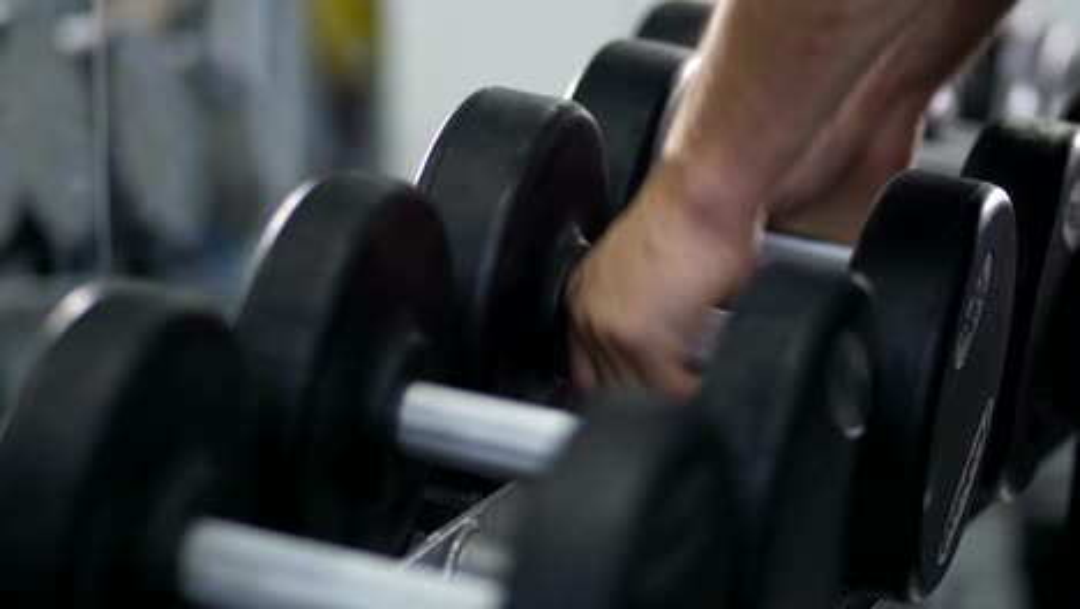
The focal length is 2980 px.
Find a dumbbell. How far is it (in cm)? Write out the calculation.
Position in the image: (379, 361)
Endpoints: (259, 259), (822, 545)
Size in pixels = √((822 - 259)² + (545 - 259)²) = 631 px
Real size ≈ 26.4 cm
Distance from the camera = focal length × real size / size in pixels = 2980 × 26.4 / 631 = 124.7 cm
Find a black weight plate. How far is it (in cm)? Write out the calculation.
Position in the image: (931, 370)
Endpoints: (903, 596), (954, 181)
Size in pixels = √((954 - 903)² + (596 - 181)²) = 418 px
Real size ≈ 18.8 cm
Distance from the camera = focal length × real size / size in pixels = 2980 × 18.8 / 418 = 134.0 cm
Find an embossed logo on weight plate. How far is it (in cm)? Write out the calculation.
Position in the image: (965, 485)
Endpoints: (940, 566), (993, 400)
Size in pixels = √((993 - 940)² + (566 - 400)²) = 174 px
Real size ≈ 8.2 cm
Distance from the camera = focal length × real size / size in pixels = 2980 × 8.2 / 174 = 140.4 cm
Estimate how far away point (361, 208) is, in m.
1.238
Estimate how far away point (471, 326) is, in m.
1.363
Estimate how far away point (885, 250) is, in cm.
134.0
